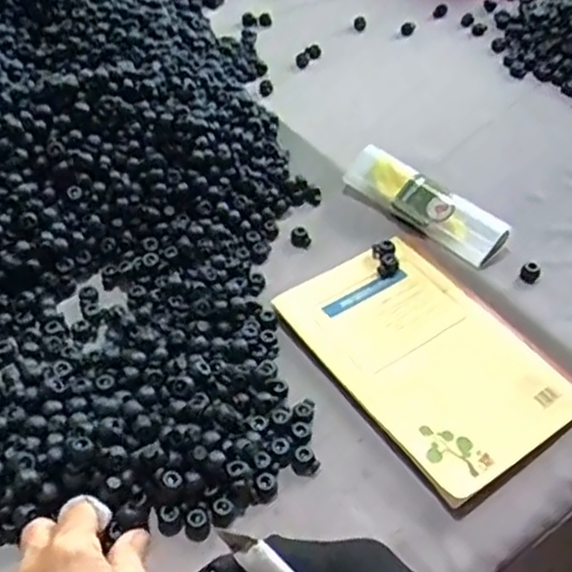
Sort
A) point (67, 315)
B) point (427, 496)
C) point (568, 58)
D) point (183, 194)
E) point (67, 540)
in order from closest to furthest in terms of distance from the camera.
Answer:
1. point (67, 540)
2. point (427, 496)
3. point (67, 315)
4. point (183, 194)
5. point (568, 58)

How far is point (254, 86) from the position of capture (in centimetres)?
75.5

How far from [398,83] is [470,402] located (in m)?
0.43

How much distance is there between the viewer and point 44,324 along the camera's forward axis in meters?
0.53

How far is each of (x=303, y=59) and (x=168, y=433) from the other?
0.52 metres

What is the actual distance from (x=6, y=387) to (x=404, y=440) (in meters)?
0.28

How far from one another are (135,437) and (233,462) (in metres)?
0.07

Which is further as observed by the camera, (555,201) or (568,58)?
(568,58)

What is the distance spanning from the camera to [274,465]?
17.94 inches

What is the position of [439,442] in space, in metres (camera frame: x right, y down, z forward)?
(0.104, 0.106, 0.468)

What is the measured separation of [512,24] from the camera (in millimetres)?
872

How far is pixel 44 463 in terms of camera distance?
0.42m

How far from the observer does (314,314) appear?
54.5 centimetres

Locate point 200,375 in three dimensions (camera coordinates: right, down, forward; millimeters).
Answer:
(-60, 62, 479)

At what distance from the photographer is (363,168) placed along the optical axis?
642mm

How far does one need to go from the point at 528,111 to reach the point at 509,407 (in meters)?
0.39

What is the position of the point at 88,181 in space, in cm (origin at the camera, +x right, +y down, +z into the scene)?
(-16.8, -8.9, 58.2)

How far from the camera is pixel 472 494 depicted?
17.50 inches

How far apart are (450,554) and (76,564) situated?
0.746 feet

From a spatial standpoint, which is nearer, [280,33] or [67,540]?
[67,540]

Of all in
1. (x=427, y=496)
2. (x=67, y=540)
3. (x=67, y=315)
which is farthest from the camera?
(x=67, y=315)

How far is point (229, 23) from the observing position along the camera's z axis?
852 millimetres

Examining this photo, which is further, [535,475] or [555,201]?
[555,201]
